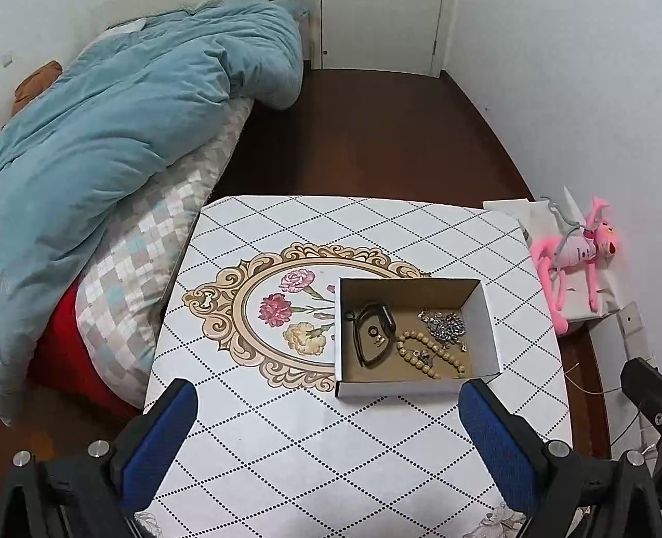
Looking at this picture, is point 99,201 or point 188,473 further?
point 99,201

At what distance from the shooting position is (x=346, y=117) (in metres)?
1.54

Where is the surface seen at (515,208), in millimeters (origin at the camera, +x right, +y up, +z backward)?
(574, 195, -866)

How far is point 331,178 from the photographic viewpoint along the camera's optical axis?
1.25m

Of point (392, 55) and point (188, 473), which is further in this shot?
point (392, 55)

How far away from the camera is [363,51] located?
186.8 cm

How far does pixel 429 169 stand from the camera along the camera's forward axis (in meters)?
1.31

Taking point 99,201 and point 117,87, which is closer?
point 99,201

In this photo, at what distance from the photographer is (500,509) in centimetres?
26.0

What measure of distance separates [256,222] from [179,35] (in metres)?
1.01

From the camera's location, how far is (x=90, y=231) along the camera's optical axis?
0.39m

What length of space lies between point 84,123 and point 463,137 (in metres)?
1.64

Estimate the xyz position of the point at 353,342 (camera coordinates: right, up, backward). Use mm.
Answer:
(28, -91, -388)

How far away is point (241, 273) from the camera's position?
447 mm

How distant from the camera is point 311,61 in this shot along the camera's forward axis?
6.380ft

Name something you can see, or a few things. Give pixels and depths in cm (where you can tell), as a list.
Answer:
- silver chain (443,325)
- blue quilt (63,184): 32.8 cm
- open cardboard box (485,319): 34.2 cm
- beige bead bracelet (433,358)
- white diamond-pattern cloth (323,455): 31.0 cm

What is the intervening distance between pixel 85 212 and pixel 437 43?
92.32 inches

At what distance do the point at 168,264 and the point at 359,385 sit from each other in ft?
1.16
